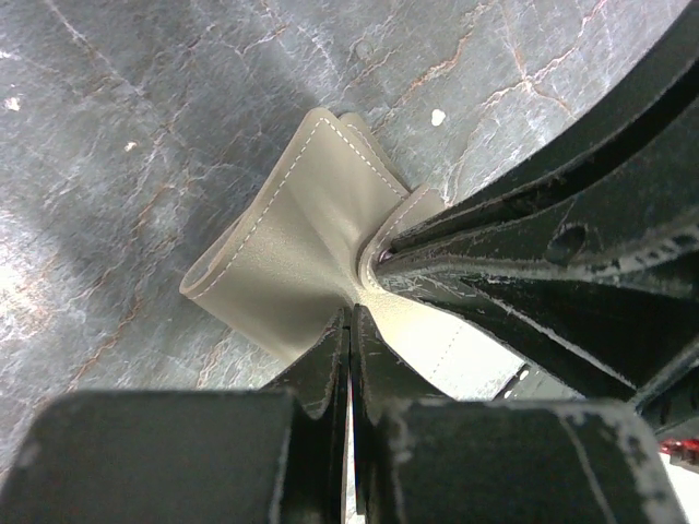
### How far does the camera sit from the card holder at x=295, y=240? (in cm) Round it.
13 cm

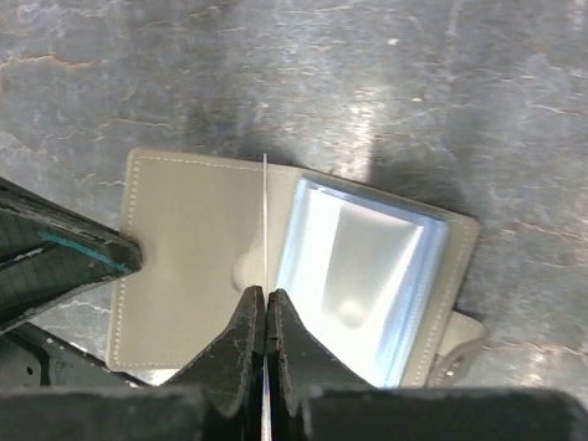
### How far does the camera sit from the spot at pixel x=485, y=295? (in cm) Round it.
21 cm

